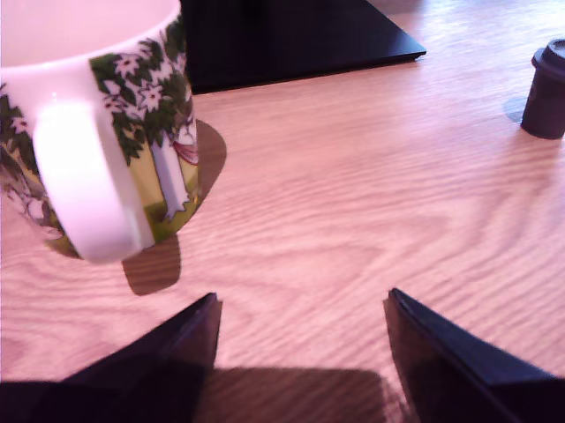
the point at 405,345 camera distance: 11.4 centimeters
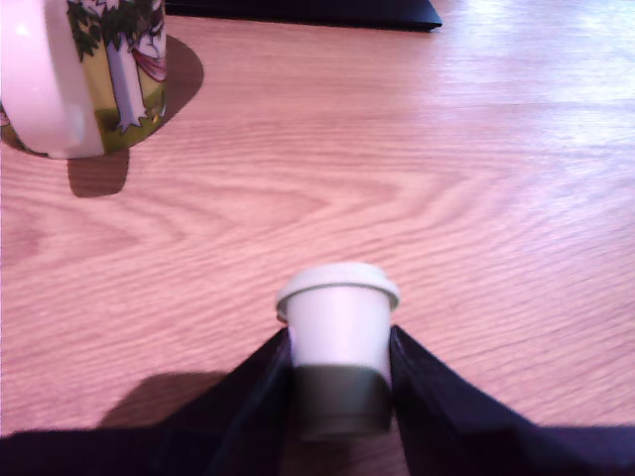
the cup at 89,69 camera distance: 14.9 centimeters
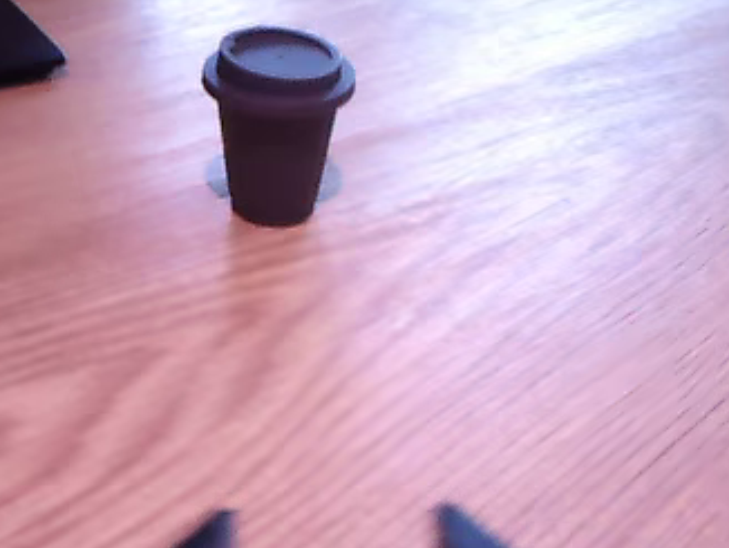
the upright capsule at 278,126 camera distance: 23.5 centimeters
